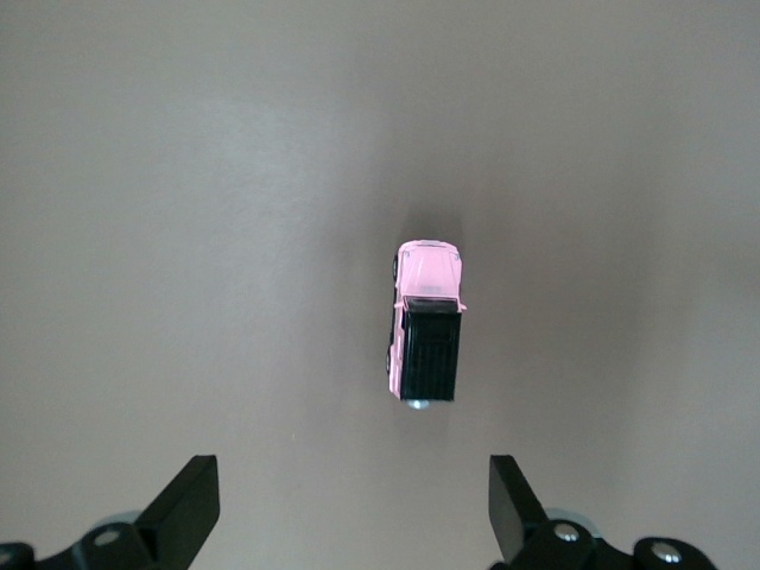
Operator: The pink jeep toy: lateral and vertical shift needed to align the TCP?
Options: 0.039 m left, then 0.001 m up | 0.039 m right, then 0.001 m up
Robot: 0.039 m right, then 0.001 m up
